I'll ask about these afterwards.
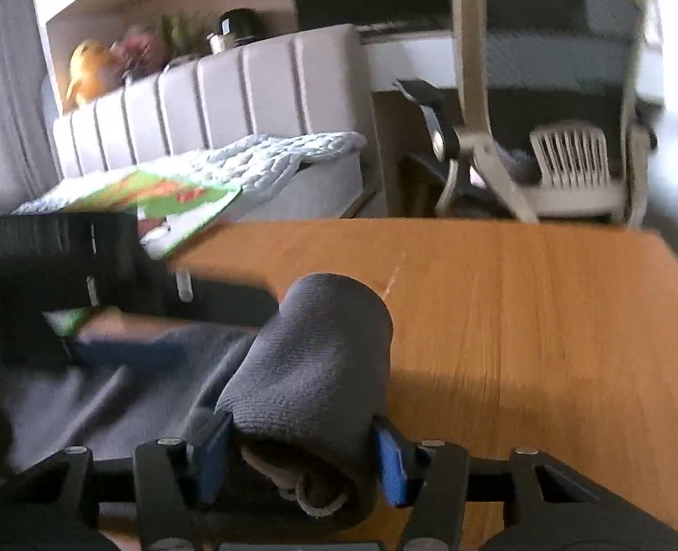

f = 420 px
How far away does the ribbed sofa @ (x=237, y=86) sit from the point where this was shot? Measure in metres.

1.291 m

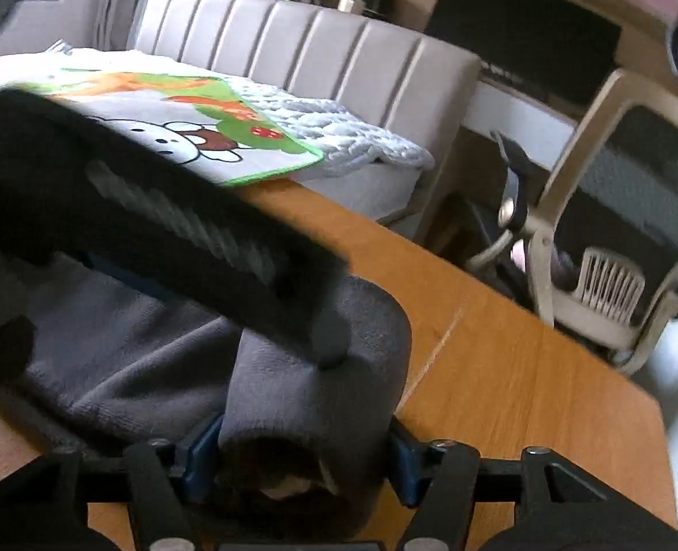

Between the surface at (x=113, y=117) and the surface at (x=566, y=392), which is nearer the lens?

the surface at (x=566, y=392)

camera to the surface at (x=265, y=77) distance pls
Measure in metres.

1.398 m

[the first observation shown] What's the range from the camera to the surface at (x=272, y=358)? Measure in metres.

0.143 m

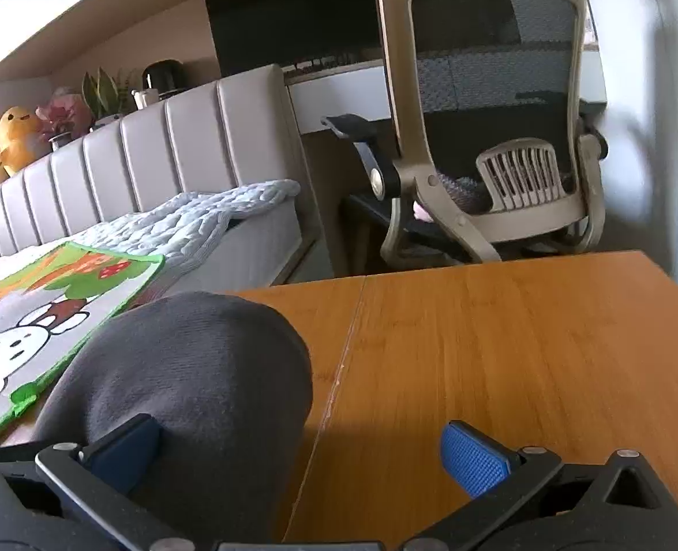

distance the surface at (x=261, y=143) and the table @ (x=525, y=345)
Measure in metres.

1.064 m

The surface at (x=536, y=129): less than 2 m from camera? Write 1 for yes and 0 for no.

1

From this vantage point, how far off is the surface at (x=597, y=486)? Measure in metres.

0.067 m

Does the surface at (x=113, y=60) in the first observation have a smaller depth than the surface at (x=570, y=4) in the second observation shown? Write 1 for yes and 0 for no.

0

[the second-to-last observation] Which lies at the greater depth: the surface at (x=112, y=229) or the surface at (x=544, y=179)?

the surface at (x=544, y=179)

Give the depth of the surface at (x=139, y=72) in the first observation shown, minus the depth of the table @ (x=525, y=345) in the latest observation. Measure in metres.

1.340 m

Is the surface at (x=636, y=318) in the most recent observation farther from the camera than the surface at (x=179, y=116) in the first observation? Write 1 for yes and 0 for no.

0

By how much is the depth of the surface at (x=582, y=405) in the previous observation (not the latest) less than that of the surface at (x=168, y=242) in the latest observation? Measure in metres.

0.397 m

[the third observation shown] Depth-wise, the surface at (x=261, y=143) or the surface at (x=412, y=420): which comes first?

the surface at (x=412, y=420)

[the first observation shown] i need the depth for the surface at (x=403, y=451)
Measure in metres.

0.097 m

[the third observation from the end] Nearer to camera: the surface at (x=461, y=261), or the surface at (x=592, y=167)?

the surface at (x=461, y=261)

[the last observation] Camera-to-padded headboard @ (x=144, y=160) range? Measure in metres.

1.246 m

